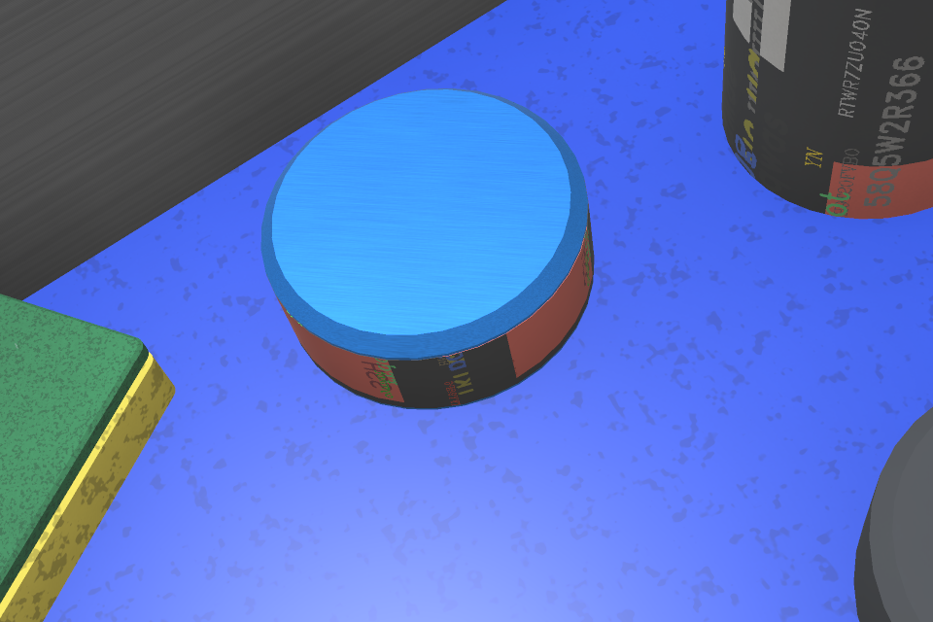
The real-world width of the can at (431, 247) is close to 82 mm.
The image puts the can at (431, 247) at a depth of 304 mm.
